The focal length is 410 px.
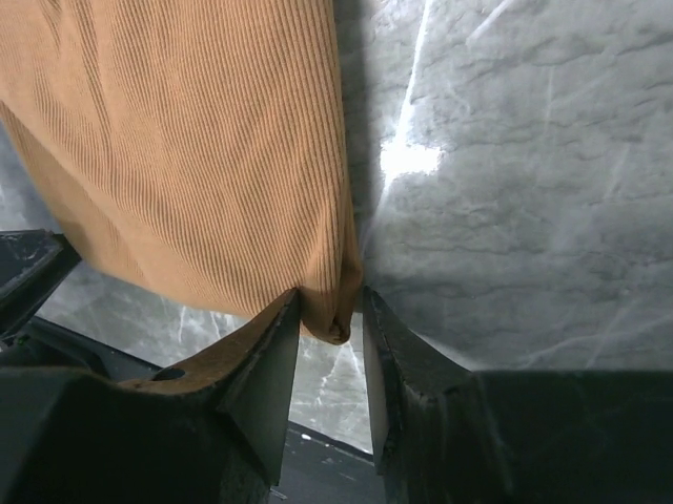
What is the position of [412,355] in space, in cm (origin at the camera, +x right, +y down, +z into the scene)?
(1.4, 2.2, 8.8)

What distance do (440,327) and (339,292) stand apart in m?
0.036

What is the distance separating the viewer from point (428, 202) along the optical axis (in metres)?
0.122

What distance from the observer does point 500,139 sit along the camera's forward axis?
10.4 cm

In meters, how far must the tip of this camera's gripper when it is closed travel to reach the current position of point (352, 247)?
0.024

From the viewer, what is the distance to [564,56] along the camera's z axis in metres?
0.090

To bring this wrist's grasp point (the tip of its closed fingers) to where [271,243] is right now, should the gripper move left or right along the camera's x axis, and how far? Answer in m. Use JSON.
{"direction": "left", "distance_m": 0.021}

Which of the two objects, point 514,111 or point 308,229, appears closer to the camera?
point 514,111

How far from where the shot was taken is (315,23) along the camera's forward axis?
107mm

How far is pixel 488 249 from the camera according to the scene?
0.119 meters

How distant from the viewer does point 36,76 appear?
16.7cm

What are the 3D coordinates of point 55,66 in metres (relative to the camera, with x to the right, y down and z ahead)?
(-0.113, -0.072, 0.160)

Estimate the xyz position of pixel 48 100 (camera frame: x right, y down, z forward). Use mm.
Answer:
(-124, -63, 172)

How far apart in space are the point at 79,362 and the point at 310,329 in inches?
11.09

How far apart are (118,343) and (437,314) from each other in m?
0.264

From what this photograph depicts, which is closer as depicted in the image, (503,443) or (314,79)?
(503,443)

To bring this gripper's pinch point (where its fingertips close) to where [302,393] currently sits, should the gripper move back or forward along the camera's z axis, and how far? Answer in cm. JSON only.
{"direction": "forward", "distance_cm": 5.3}

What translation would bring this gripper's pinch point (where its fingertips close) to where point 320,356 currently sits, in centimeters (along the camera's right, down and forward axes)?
(-0.5, 2.8, 3.2)

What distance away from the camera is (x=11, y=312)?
0.235 m

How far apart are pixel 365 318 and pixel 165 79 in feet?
0.350

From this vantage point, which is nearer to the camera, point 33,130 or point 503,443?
point 503,443

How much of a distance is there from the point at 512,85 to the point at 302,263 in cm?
8.7

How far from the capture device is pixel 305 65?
0.113m

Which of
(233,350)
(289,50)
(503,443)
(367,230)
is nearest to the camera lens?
(503,443)

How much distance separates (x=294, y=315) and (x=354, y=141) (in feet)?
0.204

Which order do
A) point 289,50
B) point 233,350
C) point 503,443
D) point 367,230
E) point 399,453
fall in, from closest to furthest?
point 503,443 < point 399,453 < point 233,350 < point 289,50 < point 367,230

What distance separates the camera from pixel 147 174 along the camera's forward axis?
6.60 inches
